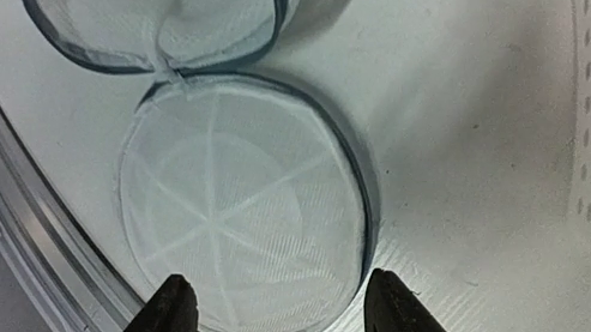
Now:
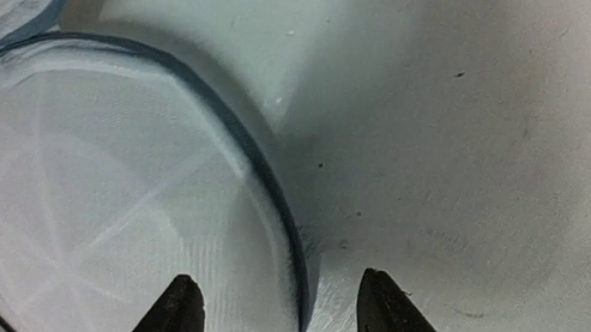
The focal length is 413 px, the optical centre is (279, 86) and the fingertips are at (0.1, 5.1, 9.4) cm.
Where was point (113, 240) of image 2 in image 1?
[250, 206]
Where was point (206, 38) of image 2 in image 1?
[329, 88]
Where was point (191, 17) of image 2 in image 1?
[320, 73]
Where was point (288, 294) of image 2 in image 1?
[358, 251]
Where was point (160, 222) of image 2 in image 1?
[287, 197]
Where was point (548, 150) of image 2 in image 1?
[527, 179]
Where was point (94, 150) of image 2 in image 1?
[247, 147]
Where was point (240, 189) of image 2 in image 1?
[342, 182]
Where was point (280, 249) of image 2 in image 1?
[359, 221]
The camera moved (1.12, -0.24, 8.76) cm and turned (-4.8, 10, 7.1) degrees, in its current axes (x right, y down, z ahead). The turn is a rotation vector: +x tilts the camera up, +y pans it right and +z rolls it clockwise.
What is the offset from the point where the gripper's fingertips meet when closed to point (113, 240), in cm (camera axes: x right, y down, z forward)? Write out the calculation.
Match in image 1: (250, 206)
Lens distortion: too large to triangulate
Depth ≈ 13.8 cm
Right of the camera ≈ -6.2 cm
Down from the camera ≈ 5.7 cm
Offset = (right, down, depth) - fingertips = (-6.2, 5.7, 13.8) - (0.1, 5.1, 9.4) = (-6.3, 0.6, 4.4) cm
Between the fingers? no
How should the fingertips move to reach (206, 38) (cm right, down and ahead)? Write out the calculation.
Match in image 1: (329, 88)
Lens distortion: small
Without the rotation = (329, 88) rotated by (4.8, -10, -7.1) degrees = (255, 52)
Shift in x = 255 - 206 = 49 px
Pixels from centre = 255 - 279 = -24 px
Depth = (focal length * move right - pixels from centre * move ahead) / shift = (413 * 1.12 - (-24) * 8.76) / 49 = (462.56 - (-210.24)) / 49 = 672.8 / 49 = 13.7 cm
Right of the camera = (x - centre x) * depth / focal length = (206 - 279) * 13.7 / 413 = -2.4 cm
Down from the camera = (y - centre y) * depth / focal length = (38 - 86) * 13.7 / 413 = -1.6 cm
Offset = (right, down, depth) - fingertips = (-2.4, -1.6, 13.7) - (0.1, 5.1, 9.4) = (-2.5, -6.7, 4.3) cm
Between the fingers? no
